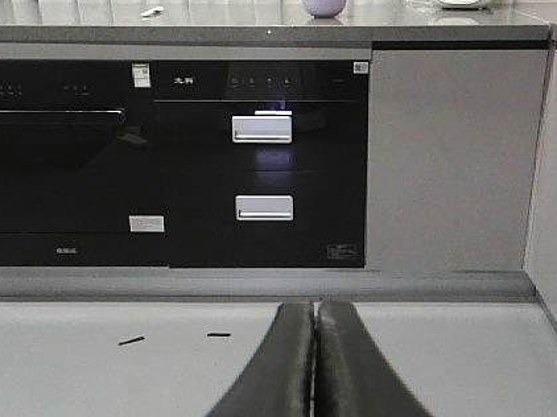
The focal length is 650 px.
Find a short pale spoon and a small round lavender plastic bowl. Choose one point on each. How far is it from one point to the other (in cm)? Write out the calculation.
Short pale spoon: pixel (153, 12), depth ≈ 197.4 cm
Small round lavender plastic bowl: pixel (325, 5), depth ≈ 179.9 cm
Offset in the image plane ≈ 51.4 cm
Depth offset = 197.4 − 179.9 = 17.5 cm
Total distance = √(offset in the image plane² + depth offset²) = √(51.4² + 17.5²) = 54.3 cm
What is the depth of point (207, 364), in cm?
158.7
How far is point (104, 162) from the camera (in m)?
1.830
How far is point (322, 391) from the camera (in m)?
0.100
